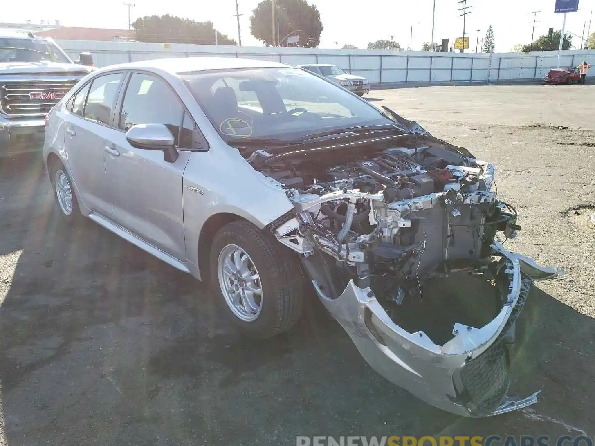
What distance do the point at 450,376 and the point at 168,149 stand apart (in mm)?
2371

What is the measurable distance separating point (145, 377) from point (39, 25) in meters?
13.5

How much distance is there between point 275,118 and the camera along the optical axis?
3919 mm

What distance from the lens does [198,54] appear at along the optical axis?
29.3 m

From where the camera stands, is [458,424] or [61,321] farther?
[61,321]

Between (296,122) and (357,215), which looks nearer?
(357,215)

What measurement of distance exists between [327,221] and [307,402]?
1064mm

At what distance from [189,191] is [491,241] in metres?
2.16

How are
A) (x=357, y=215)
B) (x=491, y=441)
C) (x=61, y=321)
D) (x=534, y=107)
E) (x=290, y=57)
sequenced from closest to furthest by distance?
(x=491, y=441) → (x=357, y=215) → (x=61, y=321) → (x=534, y=107) → (x=290, y=57)

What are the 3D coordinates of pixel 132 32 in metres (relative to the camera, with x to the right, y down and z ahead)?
(-23.10, -26.71, 69.67)

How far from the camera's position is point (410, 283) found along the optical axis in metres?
3.02

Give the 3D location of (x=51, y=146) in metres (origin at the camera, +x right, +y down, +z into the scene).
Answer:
(-2.75, -0.86, 5.56)

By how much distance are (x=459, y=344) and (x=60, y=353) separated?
2578 millimetres

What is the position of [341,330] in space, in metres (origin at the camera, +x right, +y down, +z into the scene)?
(0.31, 0.76, 3.47)

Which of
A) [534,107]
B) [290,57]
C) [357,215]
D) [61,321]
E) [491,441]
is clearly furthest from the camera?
[290,57]

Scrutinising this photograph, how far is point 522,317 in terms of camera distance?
354 centimetres

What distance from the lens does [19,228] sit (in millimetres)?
5752

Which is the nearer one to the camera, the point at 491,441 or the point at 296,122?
the point at 491,441

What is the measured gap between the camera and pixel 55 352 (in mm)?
3329

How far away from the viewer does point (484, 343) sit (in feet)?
7.97

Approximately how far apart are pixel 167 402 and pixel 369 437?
116 centimetres

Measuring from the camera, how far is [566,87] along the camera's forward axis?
101 feet

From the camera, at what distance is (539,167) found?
315 inches
